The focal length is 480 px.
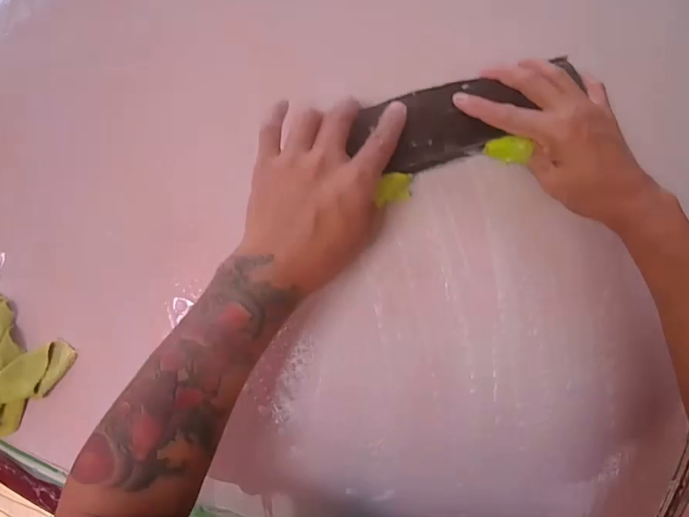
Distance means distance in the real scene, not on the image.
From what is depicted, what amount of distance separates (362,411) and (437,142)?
212 mm

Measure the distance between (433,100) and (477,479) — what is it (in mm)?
303

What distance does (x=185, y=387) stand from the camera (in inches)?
10.50

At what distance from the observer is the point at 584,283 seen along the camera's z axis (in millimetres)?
345

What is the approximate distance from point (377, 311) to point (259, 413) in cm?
12.5

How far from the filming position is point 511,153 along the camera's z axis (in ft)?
1.11

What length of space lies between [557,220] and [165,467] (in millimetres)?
333

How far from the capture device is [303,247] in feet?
0.98

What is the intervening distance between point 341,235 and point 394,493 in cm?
20.7

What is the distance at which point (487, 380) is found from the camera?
1.118 feet

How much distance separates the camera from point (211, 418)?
274 mm

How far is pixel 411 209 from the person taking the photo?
358 millimetres

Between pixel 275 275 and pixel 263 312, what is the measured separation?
2.4 cm

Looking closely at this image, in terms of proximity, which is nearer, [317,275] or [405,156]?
[317,275]

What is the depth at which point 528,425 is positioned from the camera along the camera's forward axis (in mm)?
341

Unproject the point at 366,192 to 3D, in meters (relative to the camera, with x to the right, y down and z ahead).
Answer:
(0.014, -0.043, 0.306)

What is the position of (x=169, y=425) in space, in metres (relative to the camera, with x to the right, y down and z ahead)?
(-0.106, 0.097, 0.256)

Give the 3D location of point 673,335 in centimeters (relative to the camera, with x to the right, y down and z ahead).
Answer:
(23.8, 5.2, 28.1)

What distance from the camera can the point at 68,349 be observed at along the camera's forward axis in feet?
1.26
